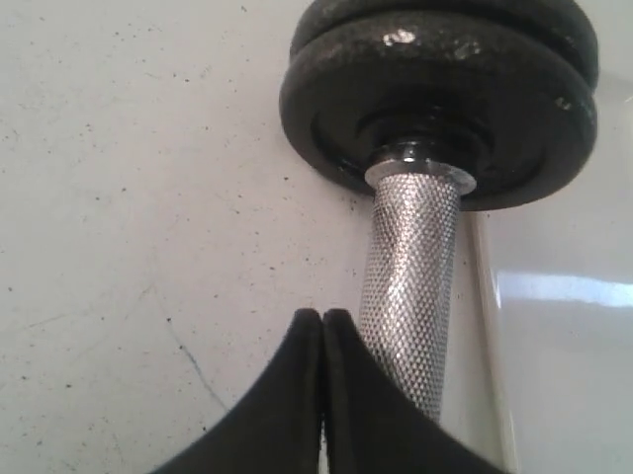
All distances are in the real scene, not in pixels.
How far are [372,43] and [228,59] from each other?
0.279 ft

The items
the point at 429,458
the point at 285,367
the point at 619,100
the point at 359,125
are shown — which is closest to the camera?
the point at 429,458

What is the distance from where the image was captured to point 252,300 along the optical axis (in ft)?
0.535

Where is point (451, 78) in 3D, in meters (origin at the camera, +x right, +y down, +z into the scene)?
(0.031, -0.031, 0.113)

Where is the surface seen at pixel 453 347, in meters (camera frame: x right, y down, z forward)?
(0.058, 0.056, 0.206)

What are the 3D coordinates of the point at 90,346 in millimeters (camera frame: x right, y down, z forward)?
(-61, 36, 133)

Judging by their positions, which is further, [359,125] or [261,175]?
[261,175]

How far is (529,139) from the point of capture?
4.99 inches

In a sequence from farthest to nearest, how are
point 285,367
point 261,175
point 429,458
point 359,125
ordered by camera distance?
point 261,175 > point 359,125 > point 285,367 > point 429,458

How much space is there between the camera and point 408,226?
0.123m

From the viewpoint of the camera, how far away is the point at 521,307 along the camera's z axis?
23.2 centimetres

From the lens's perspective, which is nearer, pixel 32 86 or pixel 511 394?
pixel 32 86

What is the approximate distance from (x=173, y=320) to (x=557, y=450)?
7.26 inches

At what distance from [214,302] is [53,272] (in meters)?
0.046

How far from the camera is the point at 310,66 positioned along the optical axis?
0.410 feet

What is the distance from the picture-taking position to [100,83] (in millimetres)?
153

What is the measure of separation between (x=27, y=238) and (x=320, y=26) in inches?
3.78

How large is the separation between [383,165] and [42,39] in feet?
0.355

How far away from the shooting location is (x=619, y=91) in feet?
1.149

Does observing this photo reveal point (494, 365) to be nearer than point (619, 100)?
Yes

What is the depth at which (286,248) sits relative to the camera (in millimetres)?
175

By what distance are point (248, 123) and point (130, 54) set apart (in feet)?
0.148

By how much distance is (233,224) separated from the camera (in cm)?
16.6
